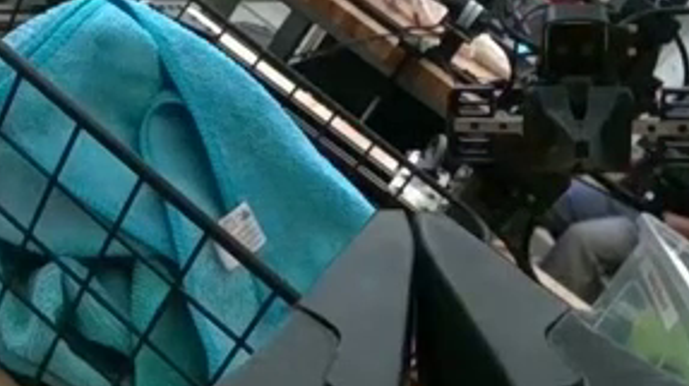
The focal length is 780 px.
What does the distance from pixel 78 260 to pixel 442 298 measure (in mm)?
259

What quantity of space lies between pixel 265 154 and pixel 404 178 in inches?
17.45

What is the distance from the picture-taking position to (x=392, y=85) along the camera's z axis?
1.85 meters

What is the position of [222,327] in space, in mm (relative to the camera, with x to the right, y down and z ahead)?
(-49, 53, 316)

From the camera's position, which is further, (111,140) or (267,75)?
(267,75)

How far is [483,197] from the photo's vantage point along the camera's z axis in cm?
72.9

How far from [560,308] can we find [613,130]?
475mm

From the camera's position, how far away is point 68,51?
0.977ft

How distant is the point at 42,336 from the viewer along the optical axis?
0.31m

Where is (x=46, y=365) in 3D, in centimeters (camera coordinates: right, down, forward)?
(-11.6, 6.7, 31.0)

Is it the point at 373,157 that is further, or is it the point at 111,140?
the point at 373,157

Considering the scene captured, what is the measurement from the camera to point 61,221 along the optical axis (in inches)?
12.31

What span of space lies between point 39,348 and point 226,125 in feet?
0.38

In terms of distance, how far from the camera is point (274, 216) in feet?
1.13

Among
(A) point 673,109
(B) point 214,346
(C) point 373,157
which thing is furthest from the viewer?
(C) point 373,157

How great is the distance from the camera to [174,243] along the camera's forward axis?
32.0 centimetres

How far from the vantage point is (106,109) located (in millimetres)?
314

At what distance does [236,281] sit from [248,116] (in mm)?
71

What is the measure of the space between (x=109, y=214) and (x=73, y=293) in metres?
0.03

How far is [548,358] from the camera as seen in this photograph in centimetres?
6.7

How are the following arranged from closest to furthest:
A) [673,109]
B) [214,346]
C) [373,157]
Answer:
[214,346]
[673,109]
[373,157]

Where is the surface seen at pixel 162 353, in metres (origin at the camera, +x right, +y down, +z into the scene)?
(-0.072, 0.063, 0.314)

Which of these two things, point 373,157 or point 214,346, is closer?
point 214,346
